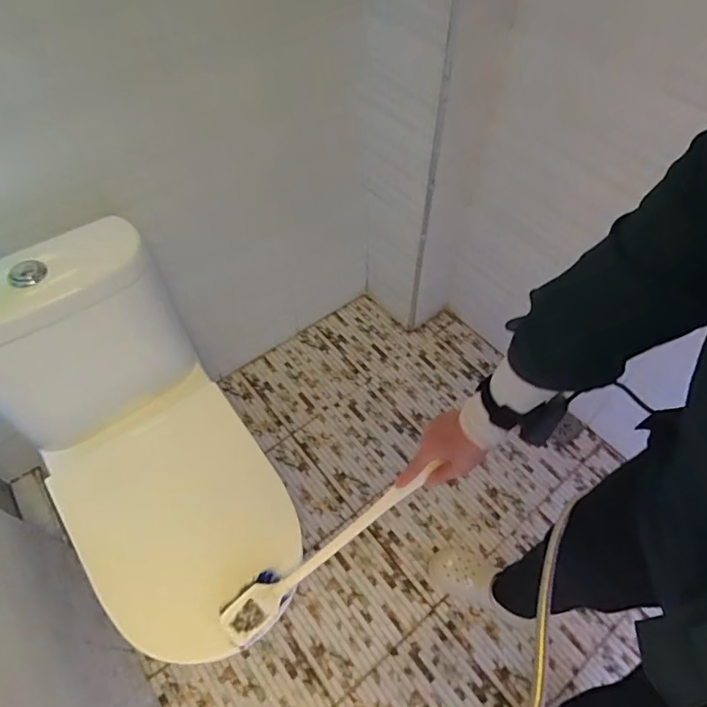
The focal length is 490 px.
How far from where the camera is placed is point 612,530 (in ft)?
2.182

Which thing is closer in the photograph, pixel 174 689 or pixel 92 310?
pixel 92 310

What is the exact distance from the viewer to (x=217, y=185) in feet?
3.651

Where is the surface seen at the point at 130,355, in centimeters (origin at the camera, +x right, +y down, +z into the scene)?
(-40.2, 0.3, 88.6)

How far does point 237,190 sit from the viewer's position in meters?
1.154

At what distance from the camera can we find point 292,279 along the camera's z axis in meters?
1.466

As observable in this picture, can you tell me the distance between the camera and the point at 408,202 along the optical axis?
1.300m

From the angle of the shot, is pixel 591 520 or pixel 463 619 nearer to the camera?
pixel 591 520

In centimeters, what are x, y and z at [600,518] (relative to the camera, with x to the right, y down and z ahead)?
(33.7, 22.6, 67.3)

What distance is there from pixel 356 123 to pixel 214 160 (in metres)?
0.320

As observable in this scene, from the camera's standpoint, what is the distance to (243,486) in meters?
1.003

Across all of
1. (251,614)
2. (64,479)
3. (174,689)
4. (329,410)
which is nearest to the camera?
(251,614)

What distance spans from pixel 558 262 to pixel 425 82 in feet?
2.551

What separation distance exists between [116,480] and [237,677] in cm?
53.7

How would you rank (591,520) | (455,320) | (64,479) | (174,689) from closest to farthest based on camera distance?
(591,520) → (64,479) → (174,689) → (455,320)

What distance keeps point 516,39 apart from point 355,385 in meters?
0.954

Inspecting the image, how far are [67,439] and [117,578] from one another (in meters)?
0.282

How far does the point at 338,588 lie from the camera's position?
46.64 inches

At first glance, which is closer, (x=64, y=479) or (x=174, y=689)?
(x=64, y=479)

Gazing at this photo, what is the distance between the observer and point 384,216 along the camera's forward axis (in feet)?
4.362

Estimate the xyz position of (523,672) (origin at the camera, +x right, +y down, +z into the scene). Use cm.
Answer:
(37.2, 69.9, 107.7)

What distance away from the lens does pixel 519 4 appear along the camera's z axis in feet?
3.229

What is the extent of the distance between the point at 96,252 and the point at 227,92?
0.405m
